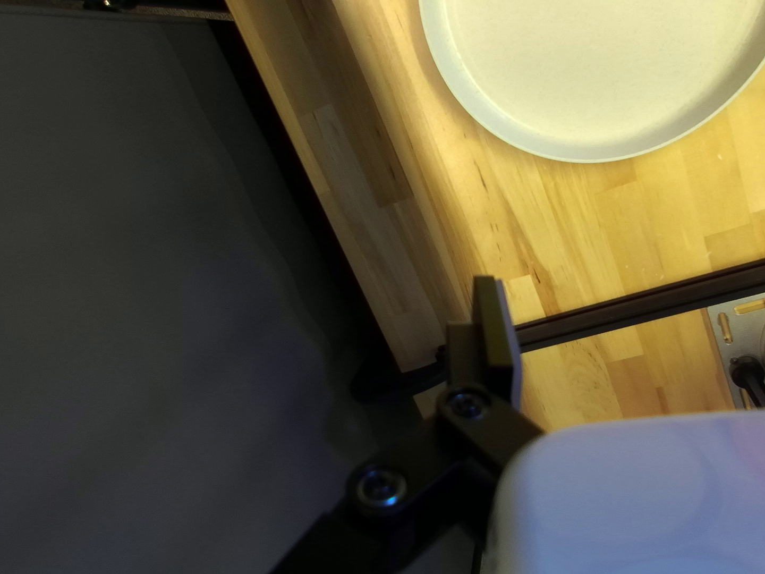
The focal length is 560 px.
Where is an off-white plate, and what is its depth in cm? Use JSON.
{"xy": [590, 78], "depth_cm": 41.7}
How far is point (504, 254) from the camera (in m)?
0.488
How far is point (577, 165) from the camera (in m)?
0.446
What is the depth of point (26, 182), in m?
0.370
